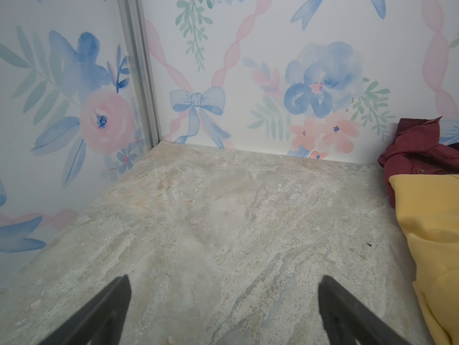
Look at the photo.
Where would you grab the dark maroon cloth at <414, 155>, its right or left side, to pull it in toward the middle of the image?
left

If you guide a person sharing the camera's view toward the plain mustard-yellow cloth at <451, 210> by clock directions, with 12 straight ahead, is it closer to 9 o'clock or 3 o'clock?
3 o'clock

